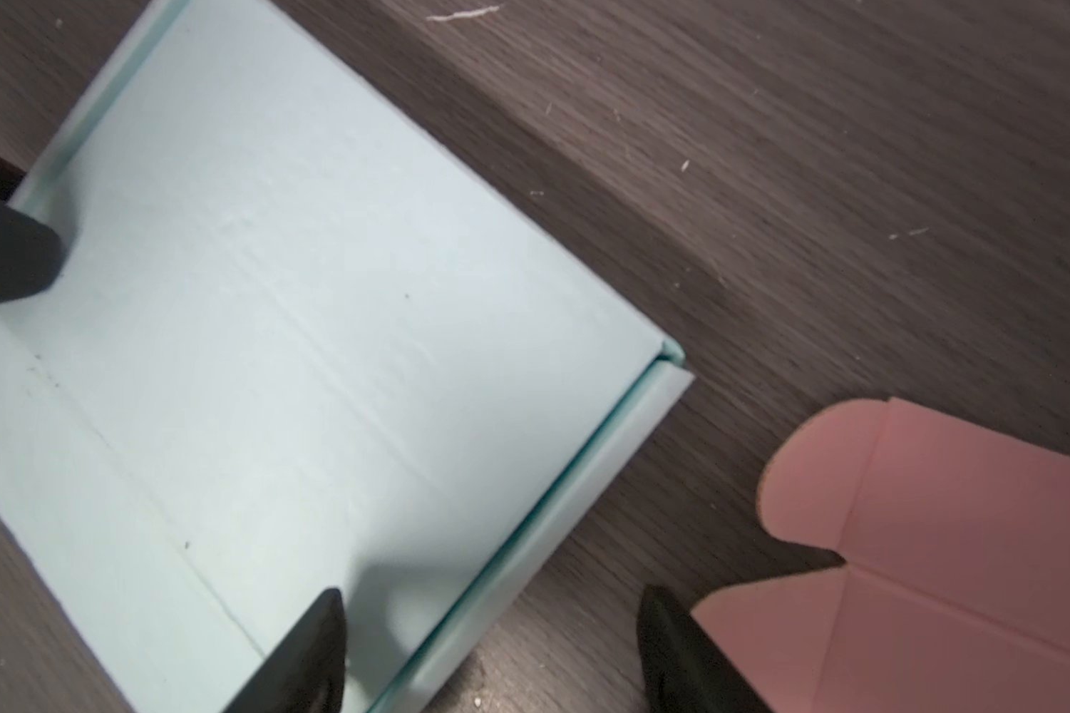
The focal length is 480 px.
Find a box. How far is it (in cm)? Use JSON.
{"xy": [320, 382], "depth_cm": 10.5}
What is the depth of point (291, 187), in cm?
11.1
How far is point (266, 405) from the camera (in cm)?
10.7
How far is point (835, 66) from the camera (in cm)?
13.2
